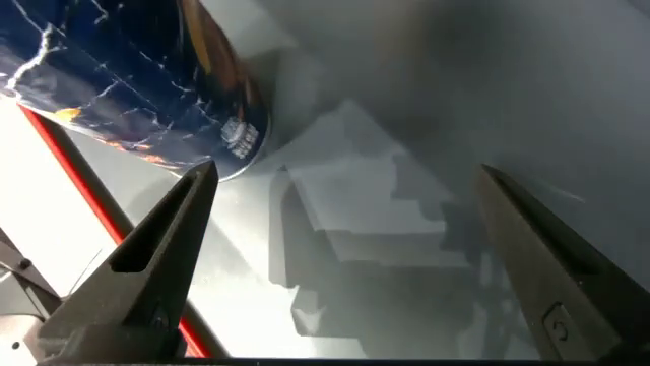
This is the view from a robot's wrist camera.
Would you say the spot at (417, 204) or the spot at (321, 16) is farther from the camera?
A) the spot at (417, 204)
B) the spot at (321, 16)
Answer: B)
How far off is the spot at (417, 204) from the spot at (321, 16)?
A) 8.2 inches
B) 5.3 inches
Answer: B)
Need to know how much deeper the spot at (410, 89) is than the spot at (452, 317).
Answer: 1.2 inches
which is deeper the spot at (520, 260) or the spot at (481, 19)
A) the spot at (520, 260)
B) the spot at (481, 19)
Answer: B)
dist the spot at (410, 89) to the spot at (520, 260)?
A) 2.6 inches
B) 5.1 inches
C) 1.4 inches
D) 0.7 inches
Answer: B)
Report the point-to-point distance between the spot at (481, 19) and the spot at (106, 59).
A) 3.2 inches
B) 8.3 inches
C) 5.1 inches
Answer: B)
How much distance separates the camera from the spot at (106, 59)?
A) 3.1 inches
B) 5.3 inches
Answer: A)
